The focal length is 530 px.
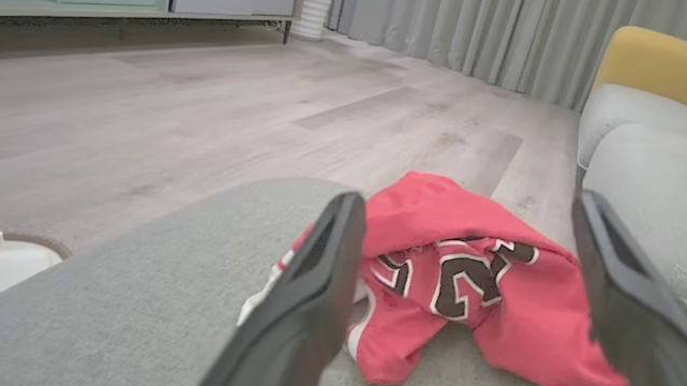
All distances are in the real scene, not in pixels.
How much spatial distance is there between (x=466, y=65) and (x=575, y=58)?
76.5 centimetres

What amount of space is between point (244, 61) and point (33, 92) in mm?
998

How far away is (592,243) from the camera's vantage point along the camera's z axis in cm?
8.7

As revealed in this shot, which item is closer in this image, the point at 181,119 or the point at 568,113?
the point at 181,119

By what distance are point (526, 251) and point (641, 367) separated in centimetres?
23.5

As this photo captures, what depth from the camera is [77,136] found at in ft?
4.605

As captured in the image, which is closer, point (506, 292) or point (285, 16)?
point (506, 292)

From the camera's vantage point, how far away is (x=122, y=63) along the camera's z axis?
202.0 centimetres

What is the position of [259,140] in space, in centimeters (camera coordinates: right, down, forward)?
(-23.4, -15.3, 161.8)

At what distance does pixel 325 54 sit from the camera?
10.080 feet

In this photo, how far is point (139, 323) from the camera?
1.038 feet

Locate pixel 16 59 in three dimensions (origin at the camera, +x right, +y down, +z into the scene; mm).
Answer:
(-987, -414, 1822)

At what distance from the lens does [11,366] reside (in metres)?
0.284

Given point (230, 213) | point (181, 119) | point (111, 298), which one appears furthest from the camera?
point (181, 119)

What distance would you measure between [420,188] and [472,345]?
0.332 ft

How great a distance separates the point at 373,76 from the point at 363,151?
1.231 meters

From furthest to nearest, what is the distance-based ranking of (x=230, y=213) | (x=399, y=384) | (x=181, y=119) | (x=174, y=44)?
(x=174, y=44) → (x=181, y=119) → (x=230, y=213) → (x=399, y=384)

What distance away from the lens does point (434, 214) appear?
29.9cm

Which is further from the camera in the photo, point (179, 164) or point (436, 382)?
point (179, 164)

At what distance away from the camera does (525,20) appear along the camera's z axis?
3.393 meters

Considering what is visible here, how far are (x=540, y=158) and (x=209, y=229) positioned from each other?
1.909 metres

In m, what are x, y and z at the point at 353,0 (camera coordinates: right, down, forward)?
(0.072, -1.408, 3.858)

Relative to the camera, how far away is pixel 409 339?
0.924 feet
